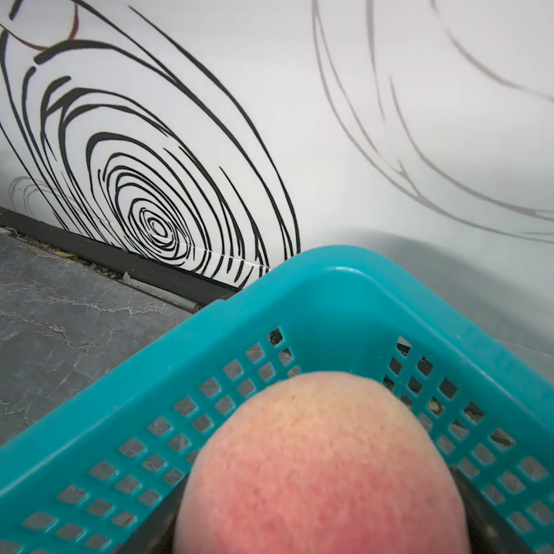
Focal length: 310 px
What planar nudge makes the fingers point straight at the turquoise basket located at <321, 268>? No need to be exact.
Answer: 0 cm to the left and 3 cm up
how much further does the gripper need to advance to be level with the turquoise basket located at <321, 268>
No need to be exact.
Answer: About 6 cm
